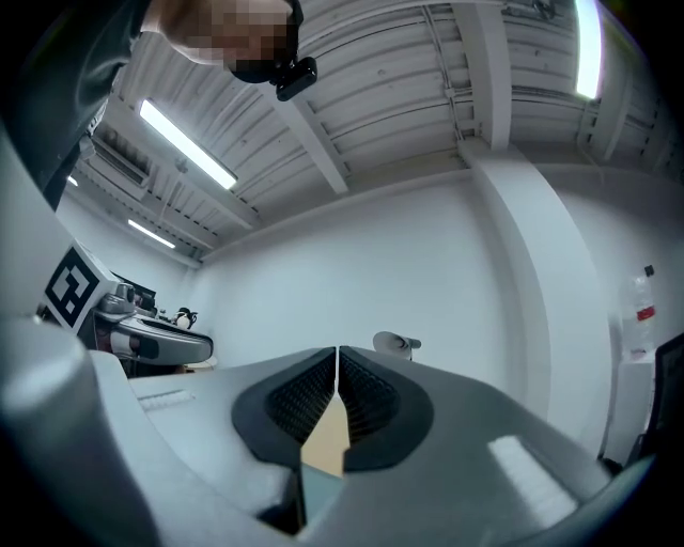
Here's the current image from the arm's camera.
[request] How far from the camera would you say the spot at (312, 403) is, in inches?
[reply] 3.1 in
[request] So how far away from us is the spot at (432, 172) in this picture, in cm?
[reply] 133.0 cm
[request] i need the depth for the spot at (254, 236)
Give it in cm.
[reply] 216.1 cm
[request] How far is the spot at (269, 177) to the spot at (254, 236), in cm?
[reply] 88.3 cm
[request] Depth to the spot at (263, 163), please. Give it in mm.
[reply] 1507 mm
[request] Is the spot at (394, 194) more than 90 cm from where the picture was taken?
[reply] yes
